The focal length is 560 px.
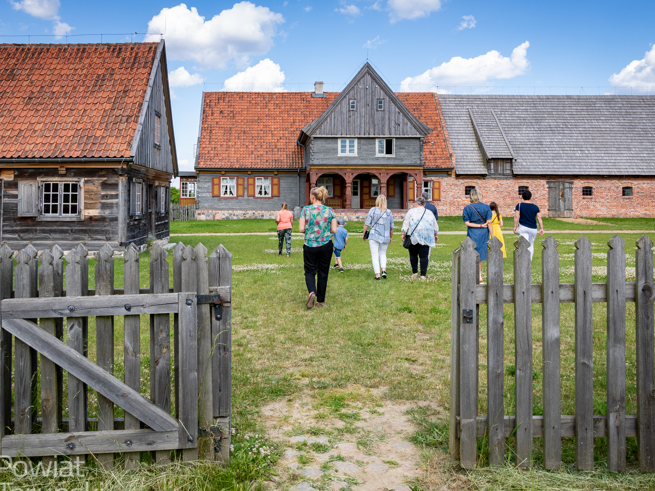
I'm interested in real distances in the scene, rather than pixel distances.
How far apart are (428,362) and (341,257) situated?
10524mm

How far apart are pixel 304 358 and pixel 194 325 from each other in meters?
2.75

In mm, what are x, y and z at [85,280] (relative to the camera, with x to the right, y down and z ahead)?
(-1418, 207, 3285)

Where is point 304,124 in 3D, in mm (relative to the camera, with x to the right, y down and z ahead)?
(-1468, -7819, 36524)

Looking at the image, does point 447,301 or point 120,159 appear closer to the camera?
point 447,301

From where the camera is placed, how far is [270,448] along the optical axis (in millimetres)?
3684

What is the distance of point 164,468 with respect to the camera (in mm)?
3265

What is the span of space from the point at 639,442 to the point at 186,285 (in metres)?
2.85

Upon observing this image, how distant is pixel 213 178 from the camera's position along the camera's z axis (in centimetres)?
3463

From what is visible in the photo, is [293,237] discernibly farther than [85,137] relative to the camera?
Yes

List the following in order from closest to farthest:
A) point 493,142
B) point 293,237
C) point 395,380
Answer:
point 395,380 → point 293,237 → point 493,142

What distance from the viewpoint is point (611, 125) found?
37831 millimetres

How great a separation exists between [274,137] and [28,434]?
3352 cm

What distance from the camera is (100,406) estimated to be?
3.21 metres

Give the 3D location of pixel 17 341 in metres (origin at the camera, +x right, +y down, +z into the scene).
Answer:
(-1.79, 0.55, 3.22)

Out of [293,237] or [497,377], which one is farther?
[293,237]

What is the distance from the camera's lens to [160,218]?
72.1 ft

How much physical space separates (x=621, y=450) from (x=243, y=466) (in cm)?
224

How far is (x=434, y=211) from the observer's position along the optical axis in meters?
11.8

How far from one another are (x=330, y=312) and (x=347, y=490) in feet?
16.4

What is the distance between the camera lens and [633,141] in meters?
36.8

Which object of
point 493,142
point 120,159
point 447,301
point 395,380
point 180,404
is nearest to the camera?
point 180,404

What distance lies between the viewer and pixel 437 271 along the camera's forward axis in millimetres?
12379
